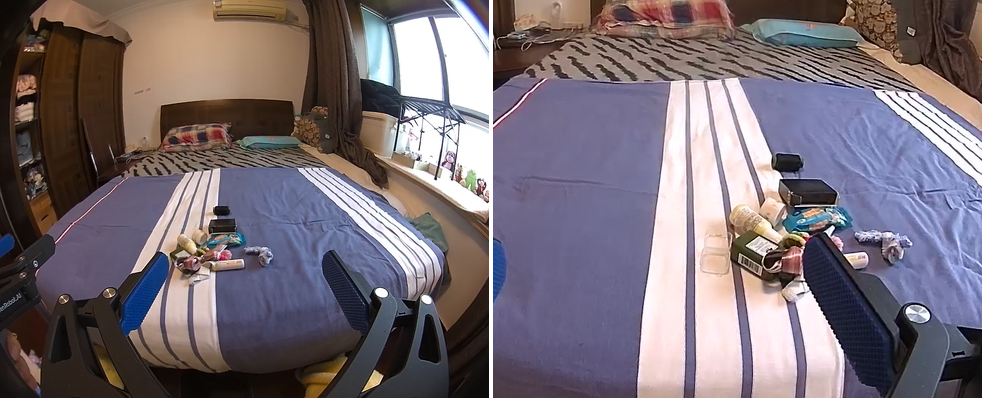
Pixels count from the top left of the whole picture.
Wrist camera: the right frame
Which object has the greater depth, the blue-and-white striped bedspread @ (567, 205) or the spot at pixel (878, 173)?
the spot at pixel (878, 173)
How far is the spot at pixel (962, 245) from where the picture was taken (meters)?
The camera is 0.485m from the spot at pixel (962, 245).
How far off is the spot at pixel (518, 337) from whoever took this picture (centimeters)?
It's roughly 30.3cm from the lens.
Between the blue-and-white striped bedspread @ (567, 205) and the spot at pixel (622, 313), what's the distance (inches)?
Around 8.5in.
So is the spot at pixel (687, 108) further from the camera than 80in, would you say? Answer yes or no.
No
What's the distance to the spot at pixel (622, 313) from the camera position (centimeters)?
Approximately 35.4cm.
